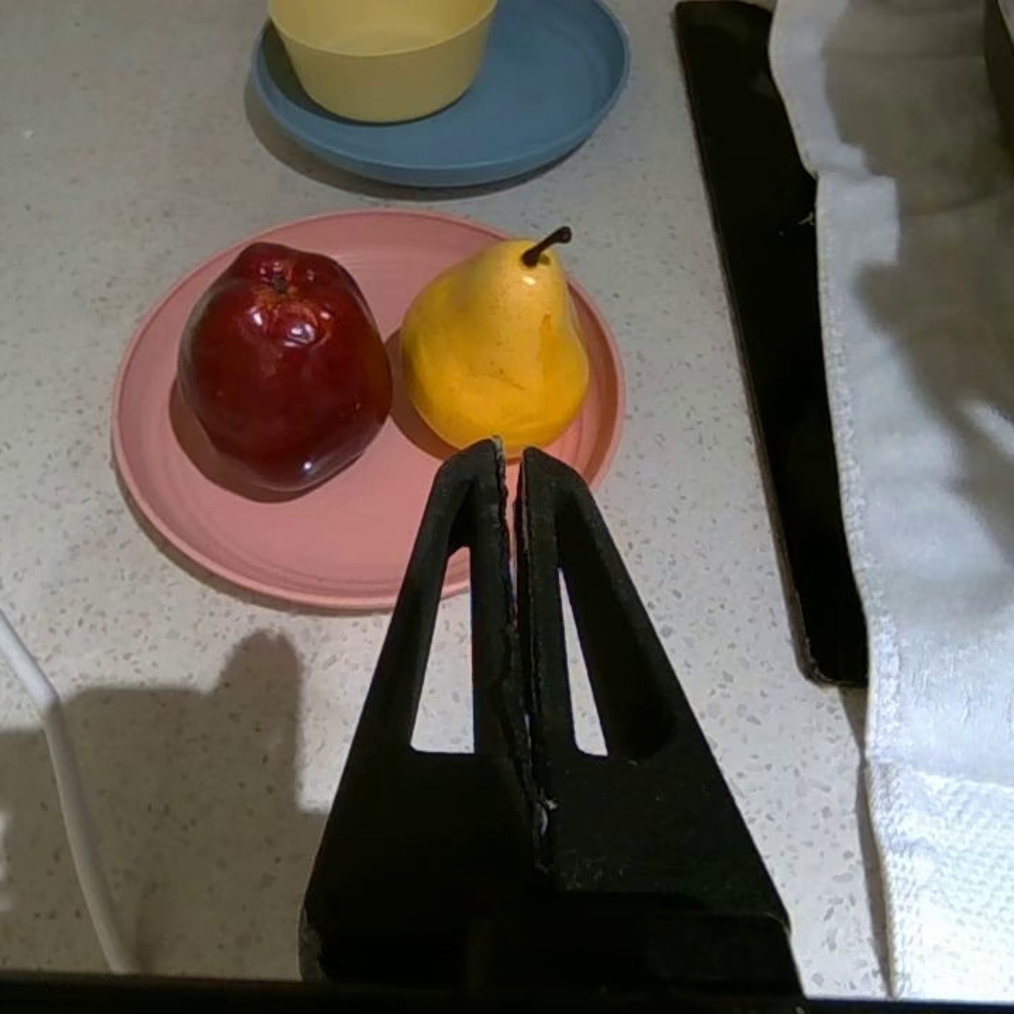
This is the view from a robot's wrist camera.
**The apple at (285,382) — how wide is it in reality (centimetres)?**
7.1 cm

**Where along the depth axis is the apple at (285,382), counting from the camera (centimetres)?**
30.5 cm

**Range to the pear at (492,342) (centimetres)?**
31.8 cm

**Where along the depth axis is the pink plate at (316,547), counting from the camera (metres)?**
0.353 m

